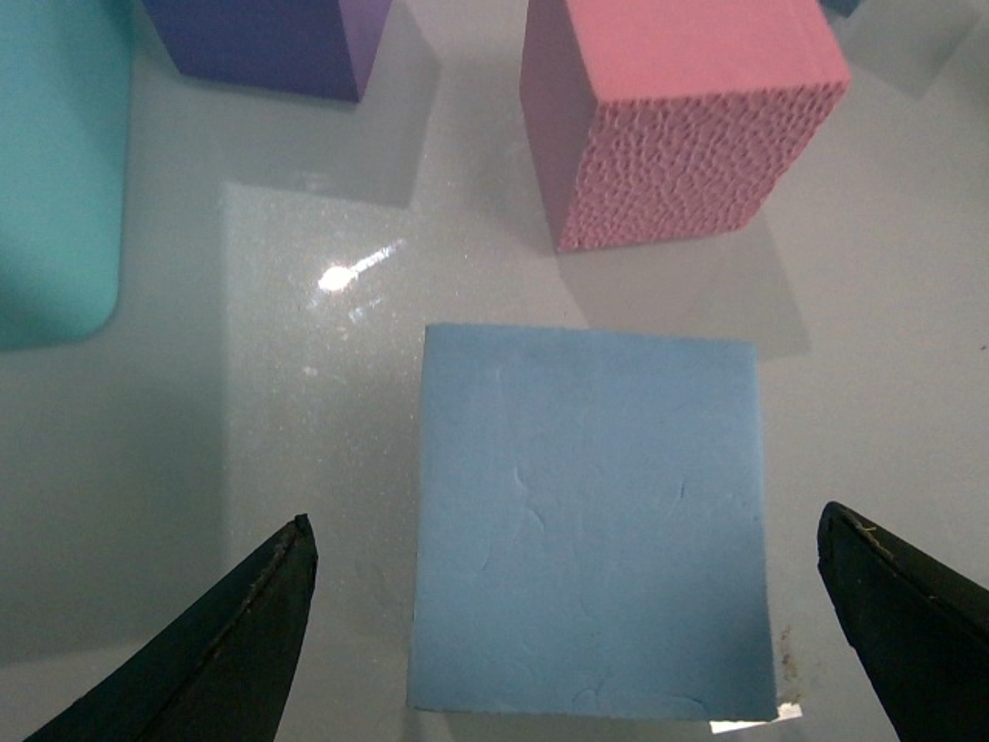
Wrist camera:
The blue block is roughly 5.3 centimeters across.
